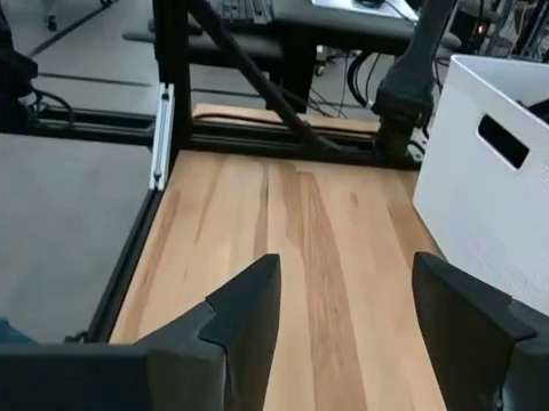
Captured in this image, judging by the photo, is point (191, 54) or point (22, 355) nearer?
point (22, 355)

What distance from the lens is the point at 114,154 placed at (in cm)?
209.7

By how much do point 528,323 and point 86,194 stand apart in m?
1.990

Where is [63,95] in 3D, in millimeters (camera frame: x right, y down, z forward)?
(-1428, -752, 2669)

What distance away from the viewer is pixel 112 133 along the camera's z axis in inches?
23.89

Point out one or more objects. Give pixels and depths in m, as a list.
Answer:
- black frame rail (137, 251): 0.445 m

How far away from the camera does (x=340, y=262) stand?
0.457 meters

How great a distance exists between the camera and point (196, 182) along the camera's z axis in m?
0.560

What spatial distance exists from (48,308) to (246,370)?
152.4 centimetres

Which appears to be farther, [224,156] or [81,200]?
[81,200]

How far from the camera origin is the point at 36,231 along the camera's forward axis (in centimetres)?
162.0

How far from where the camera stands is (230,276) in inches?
16.75

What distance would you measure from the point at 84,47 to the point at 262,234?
3629 mm

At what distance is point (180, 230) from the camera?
0.479 m

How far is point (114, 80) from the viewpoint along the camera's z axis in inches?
116.05

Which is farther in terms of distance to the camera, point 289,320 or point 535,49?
point 535,49

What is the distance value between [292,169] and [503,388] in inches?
22.07

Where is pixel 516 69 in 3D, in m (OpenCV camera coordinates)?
(0.317, -0.180, 0.457)
